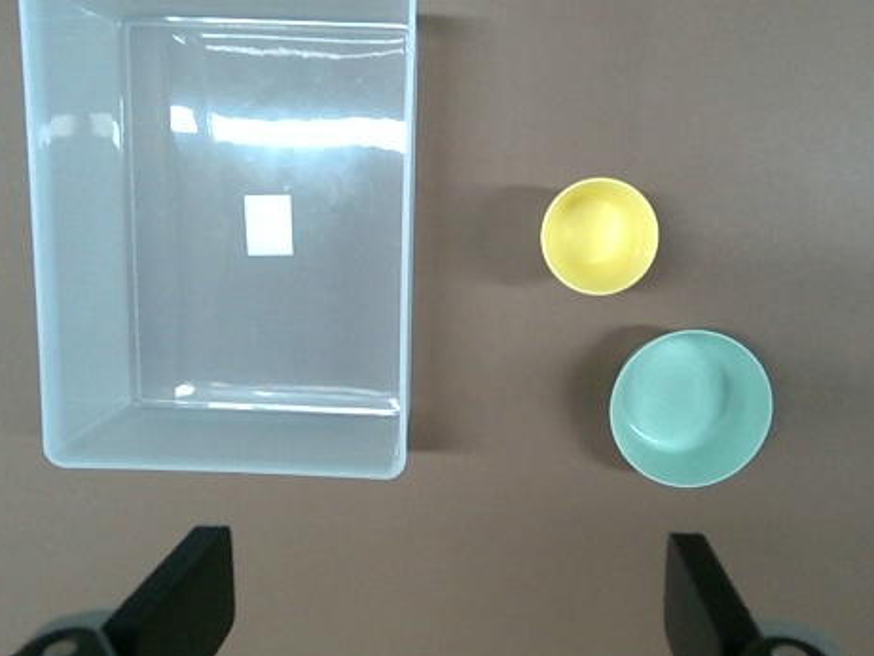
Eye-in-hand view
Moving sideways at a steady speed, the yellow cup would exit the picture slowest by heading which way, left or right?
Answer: left
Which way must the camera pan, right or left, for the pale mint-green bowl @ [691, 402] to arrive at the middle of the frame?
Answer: right
